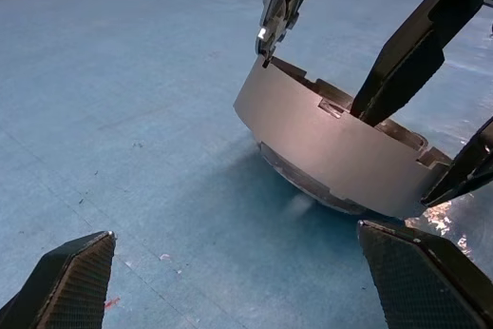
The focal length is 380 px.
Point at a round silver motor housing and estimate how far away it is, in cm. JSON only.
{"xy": [357, 166], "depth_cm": 12.6}
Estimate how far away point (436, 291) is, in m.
0.070
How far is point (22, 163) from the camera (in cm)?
19.2
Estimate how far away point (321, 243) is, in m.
0.156
